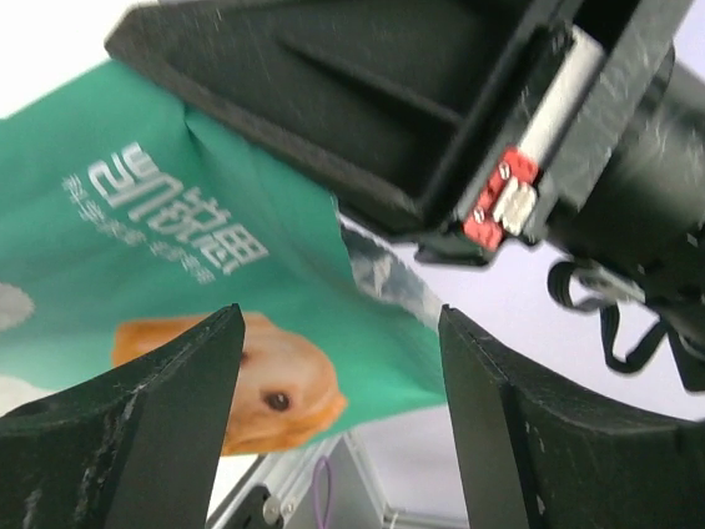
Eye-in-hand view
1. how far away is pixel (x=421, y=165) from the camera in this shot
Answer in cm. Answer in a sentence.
The depth at pixel (x=421, y=165) is 11.2 cm.
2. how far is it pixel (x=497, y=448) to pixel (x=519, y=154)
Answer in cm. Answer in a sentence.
The distance of pixel (x=497, y=448) from pixel (x=519, y=154) is about 5.8 cm.
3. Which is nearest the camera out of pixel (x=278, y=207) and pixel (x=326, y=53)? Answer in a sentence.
Looking at pixel (x=278, y=207) and pixel (x=326, y=53), the camera sits closer to pixel (x=326, y=53).
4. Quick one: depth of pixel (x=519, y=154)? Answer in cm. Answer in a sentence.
The depth of pixel (x=519, y=154) is 10.0 cm.
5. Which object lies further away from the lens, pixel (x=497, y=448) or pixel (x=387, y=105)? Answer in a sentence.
For pixel (x=497, y=448) versus pixel (x=387, y=105), the deeper object is pixel (x=387, y=105).
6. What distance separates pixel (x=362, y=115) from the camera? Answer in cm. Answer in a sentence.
Pixel (x=362, y=115) lies at roughly 11.1 cm from the camera.
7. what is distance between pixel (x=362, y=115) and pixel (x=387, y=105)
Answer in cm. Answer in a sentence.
Measured point to point, pixel (x=362, y=115) and pixel (x=387, y=105) are 0.6 cm apart.
